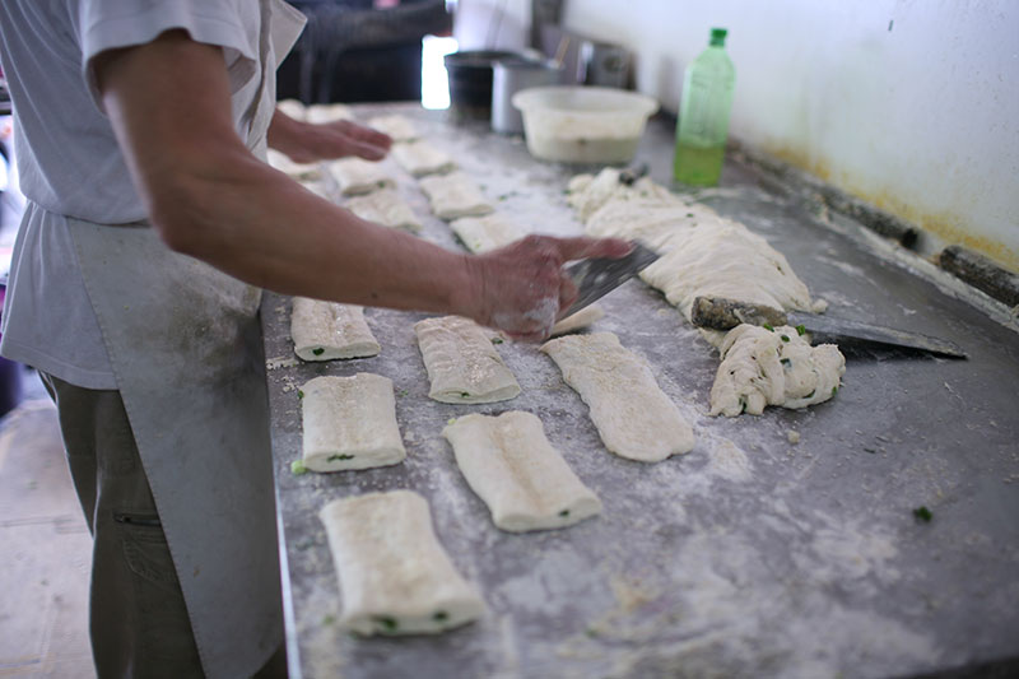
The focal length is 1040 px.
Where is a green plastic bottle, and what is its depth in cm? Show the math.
Position in the image: (705, 115)
Endpoints: (694, 185), (719, 28)
Apparent span = sqrt((719 - 694)^2 + (185 - 28)^2) = 159 px
Actual span: about 26.0 cm
Depth = focal length * actual span / apparent span = 1040 * 26.0 / 159 = 170.1 cm
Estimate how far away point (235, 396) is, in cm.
116.3
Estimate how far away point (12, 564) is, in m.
1.618
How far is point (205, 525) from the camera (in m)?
1.122
